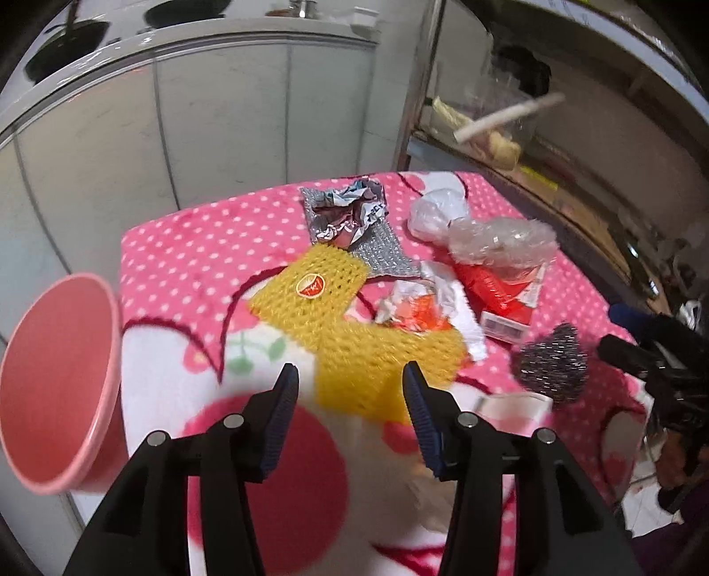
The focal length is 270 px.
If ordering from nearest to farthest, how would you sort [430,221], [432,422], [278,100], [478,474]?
[478,474]
[432,422]
[430,221]
[278,100]

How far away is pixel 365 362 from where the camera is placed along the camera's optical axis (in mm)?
139

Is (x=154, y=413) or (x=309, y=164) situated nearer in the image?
(x=154, y=413)

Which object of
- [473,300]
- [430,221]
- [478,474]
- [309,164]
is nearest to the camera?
[478,474]

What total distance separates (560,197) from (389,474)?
20.98 inches

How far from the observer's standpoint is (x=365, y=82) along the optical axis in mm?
798

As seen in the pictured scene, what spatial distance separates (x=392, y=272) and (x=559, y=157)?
0.75m

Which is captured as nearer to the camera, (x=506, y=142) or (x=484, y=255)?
(x=484, y=255)

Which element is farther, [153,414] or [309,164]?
[309,164]

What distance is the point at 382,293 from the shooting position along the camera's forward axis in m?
0.22

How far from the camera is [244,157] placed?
2.328ft

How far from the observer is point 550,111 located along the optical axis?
1.581 ft

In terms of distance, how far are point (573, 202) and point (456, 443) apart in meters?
0.56

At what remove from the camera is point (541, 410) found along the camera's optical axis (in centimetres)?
11.4

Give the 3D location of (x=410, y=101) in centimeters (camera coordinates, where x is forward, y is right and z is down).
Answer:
(41.6, 11.2, -38.3)

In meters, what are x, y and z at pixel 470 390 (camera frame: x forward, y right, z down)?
(0.173, 0.083, 0.063)

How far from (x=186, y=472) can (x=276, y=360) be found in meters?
0.11

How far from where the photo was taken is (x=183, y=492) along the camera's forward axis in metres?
0.06

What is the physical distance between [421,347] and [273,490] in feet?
0.37

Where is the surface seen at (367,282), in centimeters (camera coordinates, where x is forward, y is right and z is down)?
(22.3, 1.2, -1.5)

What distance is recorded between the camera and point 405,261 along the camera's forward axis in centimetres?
23.5

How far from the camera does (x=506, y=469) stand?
2.43 inches

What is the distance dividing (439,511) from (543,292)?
0.816 ft
